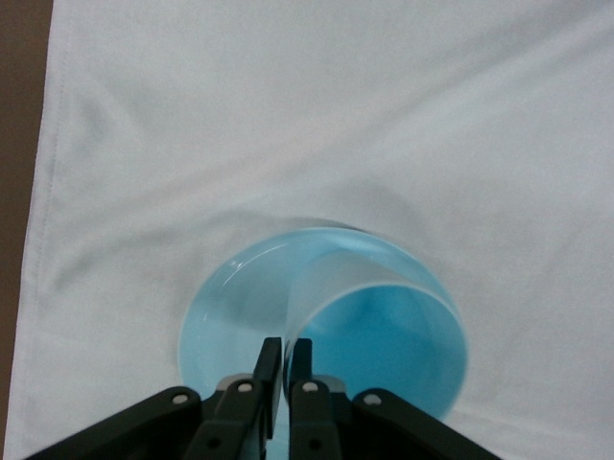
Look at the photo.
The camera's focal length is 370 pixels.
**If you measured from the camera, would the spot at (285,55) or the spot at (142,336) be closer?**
The spot at (285,55).

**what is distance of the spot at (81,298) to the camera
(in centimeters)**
24.7 centimeters.

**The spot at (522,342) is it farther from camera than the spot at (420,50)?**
Yes.

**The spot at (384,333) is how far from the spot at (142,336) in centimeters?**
16.2 centimeters.

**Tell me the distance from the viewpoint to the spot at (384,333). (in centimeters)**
22.8 centimeters.

